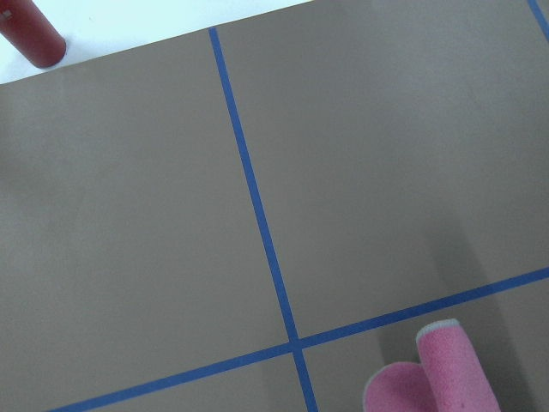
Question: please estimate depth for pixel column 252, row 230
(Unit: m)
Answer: 0.443 m

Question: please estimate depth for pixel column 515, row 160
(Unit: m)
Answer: 0.448 m

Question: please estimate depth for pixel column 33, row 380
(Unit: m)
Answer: 0.414 m

